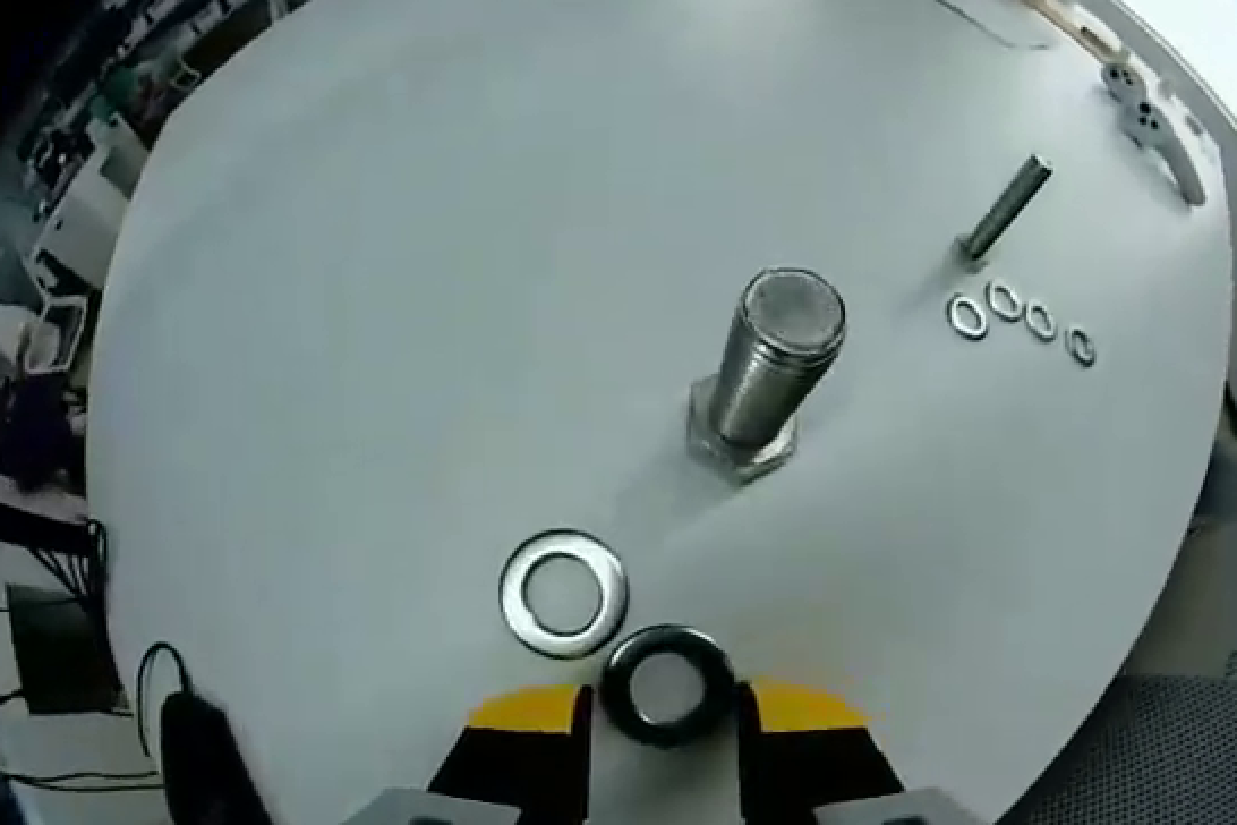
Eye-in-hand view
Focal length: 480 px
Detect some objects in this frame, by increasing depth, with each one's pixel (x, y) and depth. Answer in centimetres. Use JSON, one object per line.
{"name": "large silver bolt", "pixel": [787, 329], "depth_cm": 7.3}
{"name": "large silver bolt", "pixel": [1013, 193], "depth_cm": 10.8}
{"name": "silver flat washer", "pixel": [601, 560], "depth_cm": 13.0}
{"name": "small metal washer", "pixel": [968, 318], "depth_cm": 14.4}
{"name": "small metal washer", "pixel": [1041, 322], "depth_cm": 14.5}
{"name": "silver flat washer", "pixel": [1002, 300], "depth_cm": 14.6}

